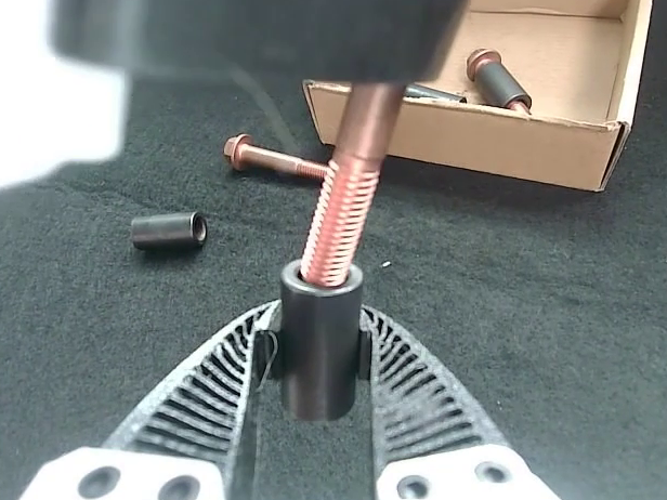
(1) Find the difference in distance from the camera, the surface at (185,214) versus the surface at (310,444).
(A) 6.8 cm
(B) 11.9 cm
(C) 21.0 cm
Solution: A
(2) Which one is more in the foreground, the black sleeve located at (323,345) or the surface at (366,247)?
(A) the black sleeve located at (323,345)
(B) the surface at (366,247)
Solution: A
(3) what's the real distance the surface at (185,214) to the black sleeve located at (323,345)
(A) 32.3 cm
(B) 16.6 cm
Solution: B
